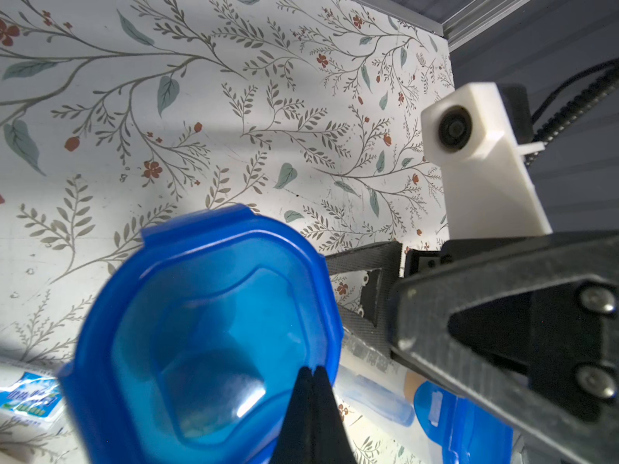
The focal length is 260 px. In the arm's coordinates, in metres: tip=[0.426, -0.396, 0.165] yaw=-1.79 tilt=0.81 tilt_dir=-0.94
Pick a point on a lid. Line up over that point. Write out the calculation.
Lid: pixel (473, 437)
Going straight down, the gripper lands at: (208, 313)
Offset right in the picture ~ 0.119 m
Offset up in the picture ~ -0.059 m
Picture right, in the arm's axes = (cos(yaw), sin(yaw)) = (cos(-1.79), sin(-1.79)) = (-0.217, -0.976)
Picture up, in the arm's axes = (-sin(yaw), cos(yaw)) = (0.976, -0.217)
Move = offset right * picture right + offset up * picture up = 0.119 * (-0.217, -0.976) + (-0.059) * (0.976, -0.217) = (-0.083, -0.103) m
New position = tip + move = (0.426, -0.396) + (-0.083, -0.103) = (0.343, -0.499) m
Distance to move = sqrt((-0.083)**2 + (-0.103)**2) = 0.132 m
Lined up before the move (within 0.02 m)? 0.132 >= 0.02, so no
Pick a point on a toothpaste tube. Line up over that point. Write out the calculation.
Toothpaste tube: pixel (17, 387)
Going straight down, the gripper lands at: (208, 313)
Offset right in the picture ~ -0.106 m
Offset up in the picture ~ -0.026 m
Picture right, in the arm's axes = (cos(yaw), sin(yaw)) = (cos(-1.79), sin(-1.79)) = (-0.217, -0.976)
Picture up, in the arm's axes = (-sin(yaw), cos(yaw)) = (0.976, -0.217)
Move = offset right * picture right + offset up * picture up = -0.106 * (-0.217, -0.976) + (-0.026) * (0.976, -0.217) = (-0.002, 0.109) m
New position = tip + move = (0.426, -0.396) + (-0.002, 0.109) = (0.424, -0.287) m
Distance to move = sqrt((-0.002)**2 + 0.109**2) = 0.109 m
Lined up before the move (within 0.02 m)? 0.109 >= 0.02, so no
